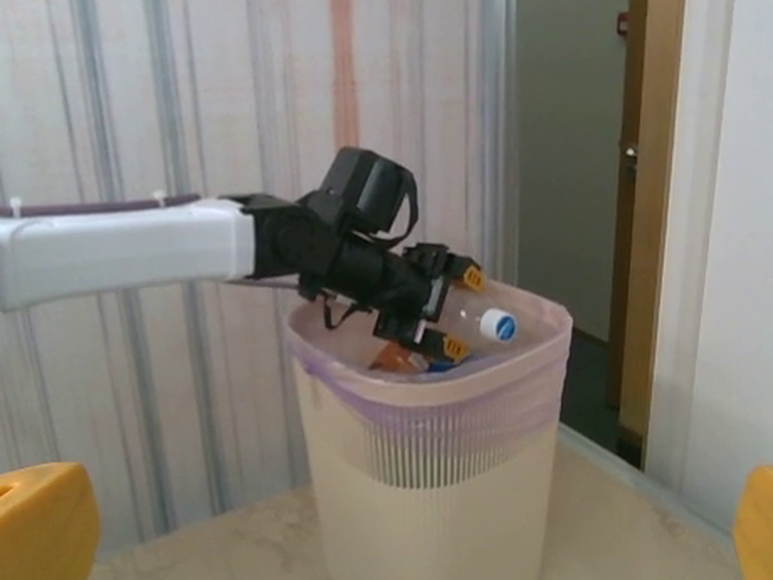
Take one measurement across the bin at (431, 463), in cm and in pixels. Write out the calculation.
Real span ≈ 24.3 cm
Edges: (313, 485), (553, 457)
Span in the image = √((553 − 313)² + (485 − 457)²) = 242 px
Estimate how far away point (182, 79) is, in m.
0.756
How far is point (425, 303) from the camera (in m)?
0.630
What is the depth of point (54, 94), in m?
0.691
